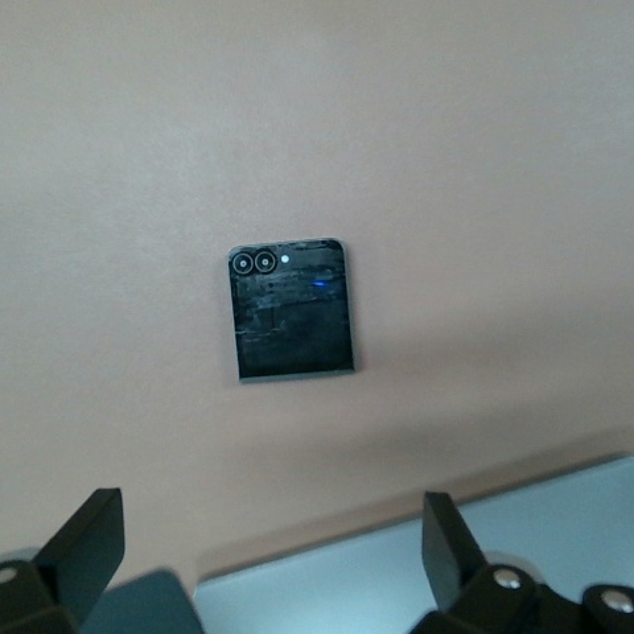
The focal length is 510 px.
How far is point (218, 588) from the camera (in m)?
0.336
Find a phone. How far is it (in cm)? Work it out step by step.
Pixel: (288, 284)
Edges: (285, 243), (297, 375)
Size in pixels = √((297 − 285)² + (375 − 243)²) = 133 px
Physical size ≈ 8.2 cm
Distance = focal length × physical size / size in pixels = 510 × 8.2 / 133 = 31.4 cm
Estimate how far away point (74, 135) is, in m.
0.321
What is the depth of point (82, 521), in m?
0.129
